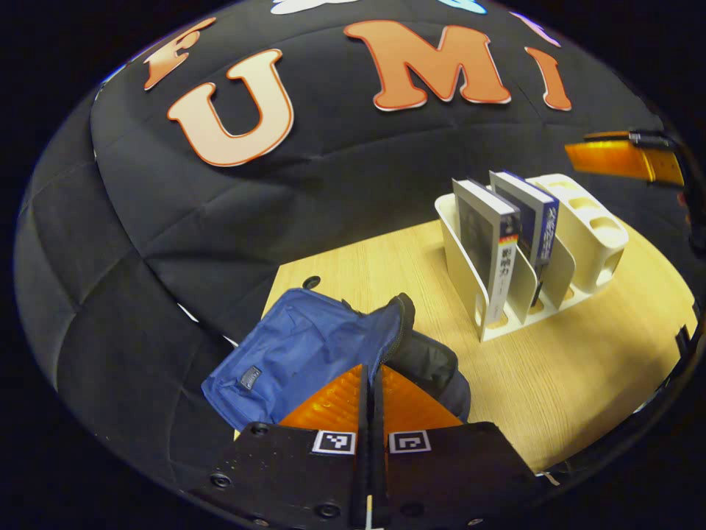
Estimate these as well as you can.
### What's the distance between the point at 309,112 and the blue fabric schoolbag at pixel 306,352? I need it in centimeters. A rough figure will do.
Roughly 55 cm in a straight line.

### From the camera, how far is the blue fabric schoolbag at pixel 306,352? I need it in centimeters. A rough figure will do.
Roughly 34 cm from the viewpoint.

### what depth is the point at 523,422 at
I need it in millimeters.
I'd estimate 193 mm.

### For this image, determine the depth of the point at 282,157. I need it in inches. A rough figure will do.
I'd say 20 in.

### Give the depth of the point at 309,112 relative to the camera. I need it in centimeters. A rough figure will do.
42 cm or so.

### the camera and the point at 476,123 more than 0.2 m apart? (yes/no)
Yes.

